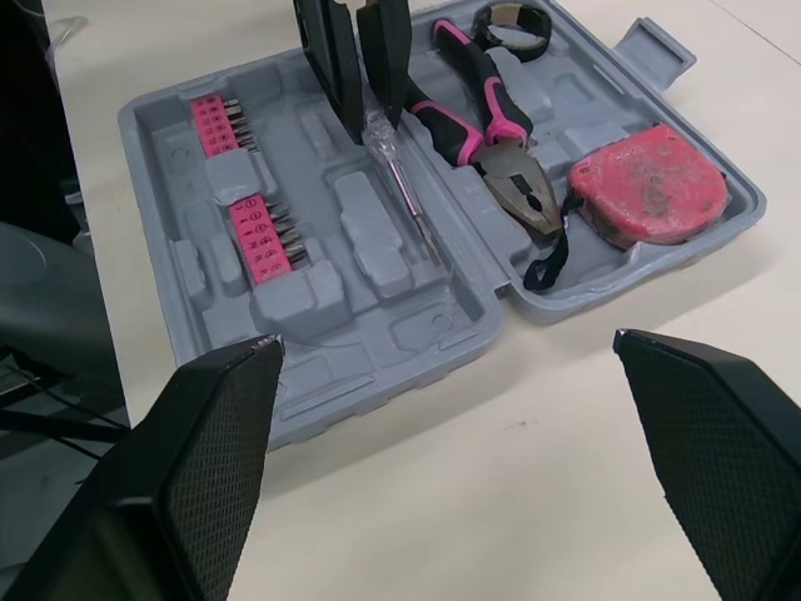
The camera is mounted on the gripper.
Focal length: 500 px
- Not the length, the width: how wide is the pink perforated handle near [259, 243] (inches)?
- 0.6 inches.
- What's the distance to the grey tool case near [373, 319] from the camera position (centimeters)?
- 20.3 centimeters.
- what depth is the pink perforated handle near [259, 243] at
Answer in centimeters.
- 21.0 centimeters.
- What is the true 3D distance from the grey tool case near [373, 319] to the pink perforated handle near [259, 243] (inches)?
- 2.3 inches.
